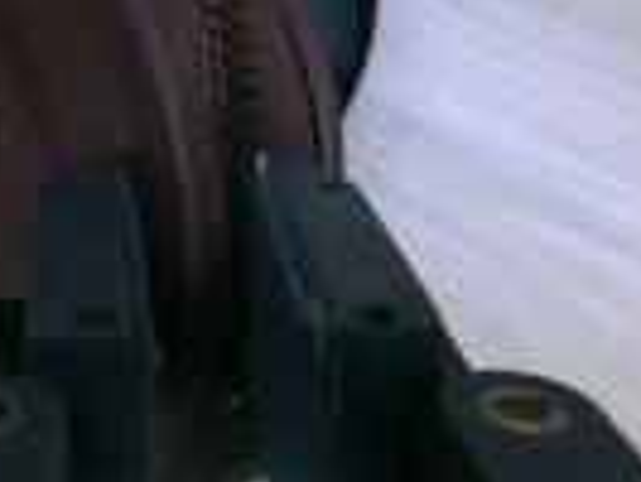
Operator: Identify whichever of the brown leather coin pouch at (89, 89) and the spot at pixel (421, 137) lies farther from the camera.
Robot: The spot at pixel (421, 137)
Operator: Check which of the spot at pixel (306, 26) and the spot at pixel (431, 388) is farther from the camera.
Robot: The spot at pixel (306, 26)
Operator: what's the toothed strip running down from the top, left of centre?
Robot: a zipper
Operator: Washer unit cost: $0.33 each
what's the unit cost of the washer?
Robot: $0.33 each
Operator: Where along the depth axis is the spot at pixel (248, 407), counting from the camera? Roughly is fine.
Robot: 12 cm
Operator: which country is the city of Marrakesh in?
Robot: Morocco
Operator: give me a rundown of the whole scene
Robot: Two dark blue-green gripper jaws reach up from the bottom of the frame, either side of a rounded brown item with a zipper. A pale, streaky surface fills the right side, and part of a dark curved shape shows at the top. The image is dim and a bit blurry.
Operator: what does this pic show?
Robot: A close-up of dark gripper jaws around a rounded brown zippered item, with a pale streaked surface to the right.
